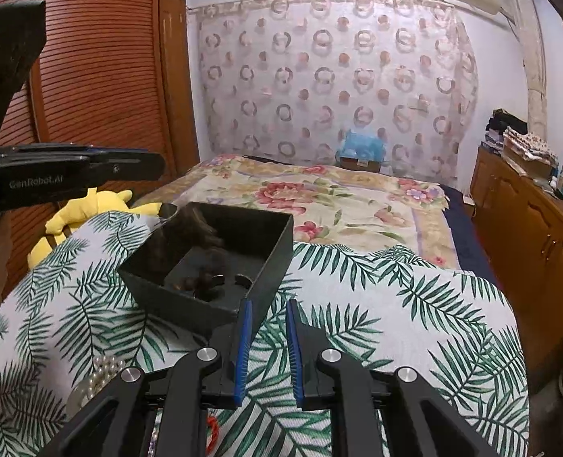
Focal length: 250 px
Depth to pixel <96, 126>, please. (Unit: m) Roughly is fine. From the viewpoint of this photo, pixel <96, 126> is 0.78 m away.
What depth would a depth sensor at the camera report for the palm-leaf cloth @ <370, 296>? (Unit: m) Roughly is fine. The estimated depth of the palm-leaf cloth @ <370, 296> from the camera is 0.23 m.
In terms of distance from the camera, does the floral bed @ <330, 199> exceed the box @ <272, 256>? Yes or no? yes
